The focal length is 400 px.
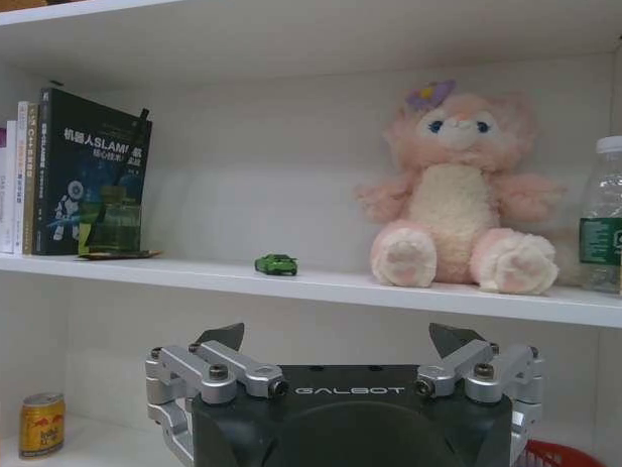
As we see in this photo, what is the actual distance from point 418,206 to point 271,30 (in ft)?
0.988

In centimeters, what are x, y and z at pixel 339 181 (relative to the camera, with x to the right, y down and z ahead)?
(4.6, -8.6, 65.0)

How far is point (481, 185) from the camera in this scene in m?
0.479

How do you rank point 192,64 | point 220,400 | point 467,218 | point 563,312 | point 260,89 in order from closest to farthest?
point 220,400 < point 563,312 < point 467,218 < point 192,64 < point 260,89

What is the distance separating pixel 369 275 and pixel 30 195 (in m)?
0.523

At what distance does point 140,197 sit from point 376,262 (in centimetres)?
53.1

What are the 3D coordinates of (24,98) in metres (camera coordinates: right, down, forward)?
(-0.514, -0.243, 0.717)

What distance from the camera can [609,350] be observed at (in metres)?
0.506

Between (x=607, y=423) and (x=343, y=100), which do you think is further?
(x=343, y=100)

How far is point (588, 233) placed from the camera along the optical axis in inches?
17.61

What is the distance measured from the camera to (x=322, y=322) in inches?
25.81

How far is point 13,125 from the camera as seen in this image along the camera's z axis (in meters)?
0.615

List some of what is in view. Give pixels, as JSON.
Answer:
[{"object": "clear bottle", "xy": [604, 218]}]

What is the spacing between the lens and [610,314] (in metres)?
0.336

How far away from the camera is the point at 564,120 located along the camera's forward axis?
0.555 m

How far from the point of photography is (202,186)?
0.725m

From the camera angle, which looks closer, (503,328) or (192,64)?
(503,328)

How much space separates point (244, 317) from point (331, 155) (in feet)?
1.043
